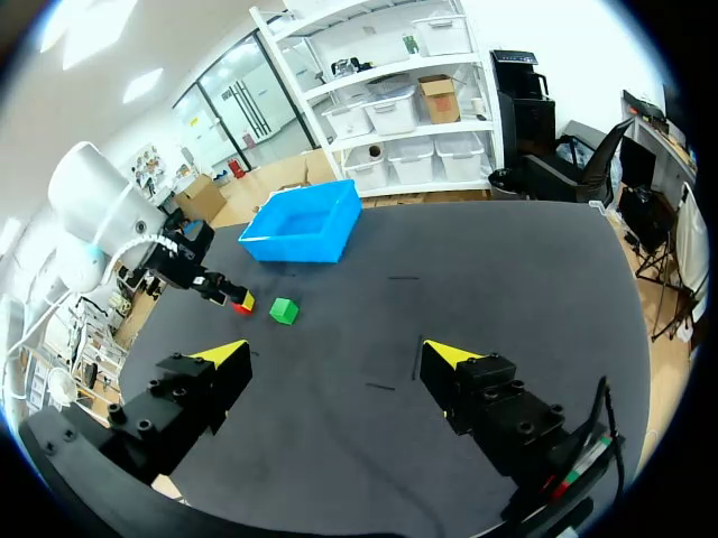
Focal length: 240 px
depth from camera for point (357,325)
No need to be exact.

32 cm

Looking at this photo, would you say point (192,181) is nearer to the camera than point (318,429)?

nope

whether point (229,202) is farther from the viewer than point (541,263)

yep

